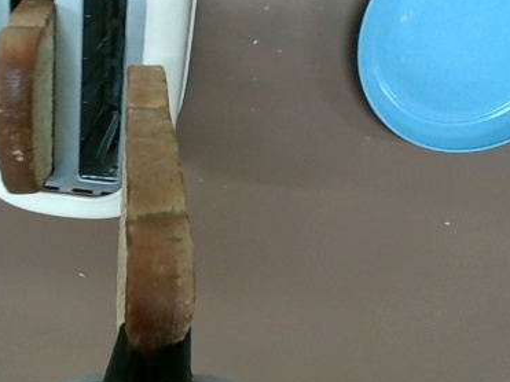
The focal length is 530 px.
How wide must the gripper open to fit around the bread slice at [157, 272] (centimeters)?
1.7 centimeters

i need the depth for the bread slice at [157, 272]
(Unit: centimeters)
13.5 centimeters

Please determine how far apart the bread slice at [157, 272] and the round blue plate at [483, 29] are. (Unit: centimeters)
42.3 centimeters

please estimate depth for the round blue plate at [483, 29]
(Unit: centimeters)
44.4 centimeters

